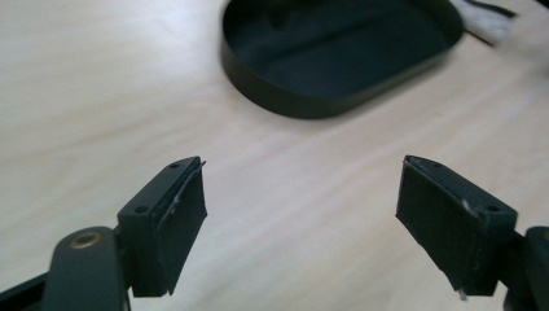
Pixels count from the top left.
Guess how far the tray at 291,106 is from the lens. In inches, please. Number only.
8.7
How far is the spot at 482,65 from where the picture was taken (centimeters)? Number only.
33.4
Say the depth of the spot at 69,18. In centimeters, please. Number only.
24.1
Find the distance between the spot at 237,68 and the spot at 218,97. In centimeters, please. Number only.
2.9
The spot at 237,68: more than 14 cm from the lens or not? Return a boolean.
true
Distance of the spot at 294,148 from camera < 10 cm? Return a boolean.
false
